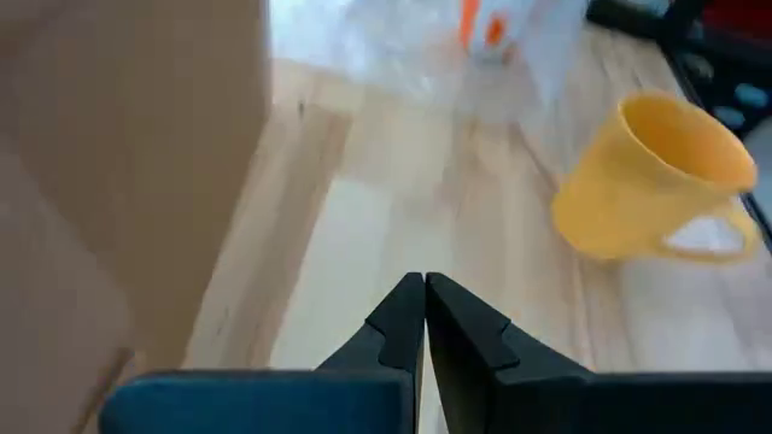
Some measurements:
The yellow mug is the target. Which way does the plastic wrap at pixel (384, 41) have to move in the image to reach it, right or left?
right
Which direction on screen, down or up, brings the plastic wrap at pixel (384, 41) to the yellow mug?
down
To end up at the plastic wrap at pixel (384, 41), does the yellow mug have to move farther from the camera or closer to it?
farther
